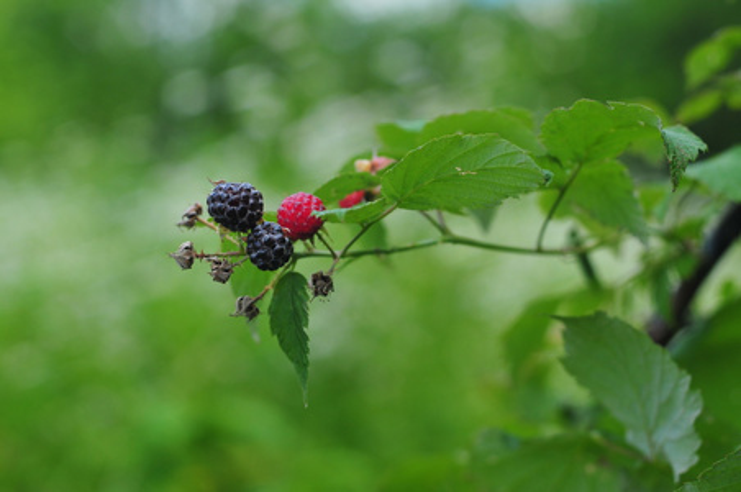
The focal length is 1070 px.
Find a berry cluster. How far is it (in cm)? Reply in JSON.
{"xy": [251, 222], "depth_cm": 23.5}
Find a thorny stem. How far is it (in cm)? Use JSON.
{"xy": [451, 241], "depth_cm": 27.2}
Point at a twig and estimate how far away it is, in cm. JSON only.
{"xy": [554, 207], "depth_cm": 26.7}
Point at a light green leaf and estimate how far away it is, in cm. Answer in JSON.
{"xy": [636, 387], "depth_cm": 27.0}
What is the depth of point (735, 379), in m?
0.317
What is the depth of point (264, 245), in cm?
22.7
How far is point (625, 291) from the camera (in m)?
0.364
